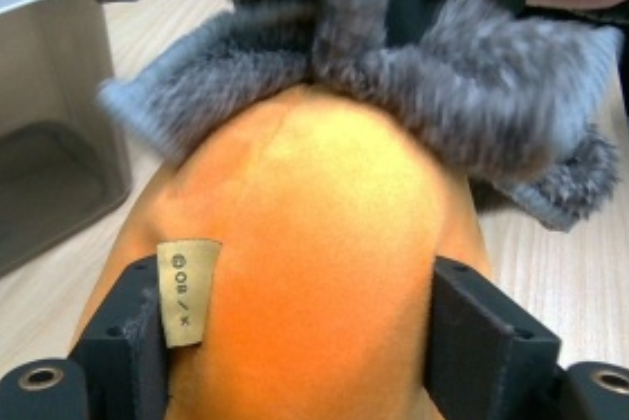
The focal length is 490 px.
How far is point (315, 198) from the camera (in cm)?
8.5
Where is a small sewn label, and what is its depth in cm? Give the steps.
Location: (187, 290)
Opposite edges: (188, 241), (188, 344)
Span in pixels = 344 − 241 = 103 px
Actual span ≈ 1.9 cm
Distance from the camera = focal length × actual span ÷ span in pixels = 490 × 1.9 ÷ 103 = 9.0 cm
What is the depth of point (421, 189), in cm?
8.9
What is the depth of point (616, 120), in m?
0.304
